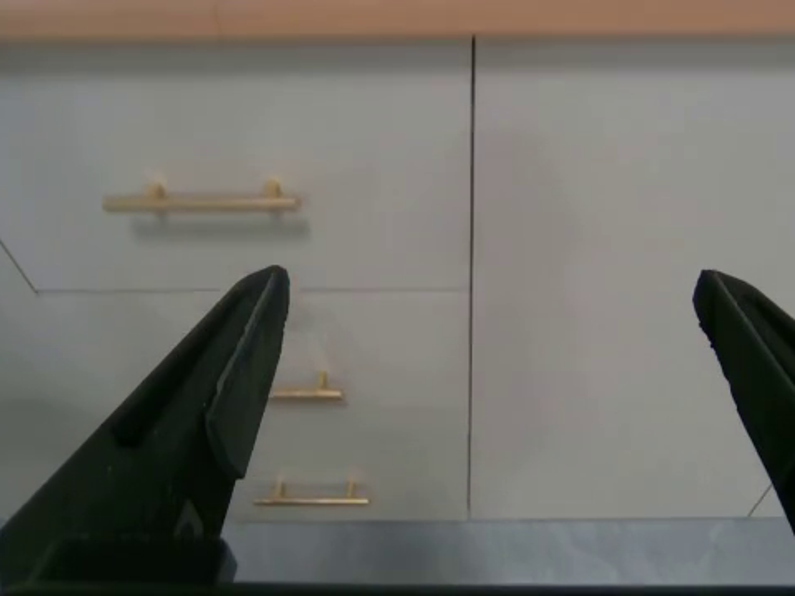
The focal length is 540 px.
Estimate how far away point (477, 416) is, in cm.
58.1
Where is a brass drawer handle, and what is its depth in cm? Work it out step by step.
Pixel: (154, 201)
Endpoints: (105, 197), (282, 195)
Span in the image = sqrt((282 - 105)^2 + (197 - 195)^2) = 177 px
Real span ≈ 12.9 cm
Distance from the camera = focal length * real span / span in the image = 540 * 12.9 / 177 = 39.4 cm
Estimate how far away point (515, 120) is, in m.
0.352
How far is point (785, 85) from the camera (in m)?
0.327
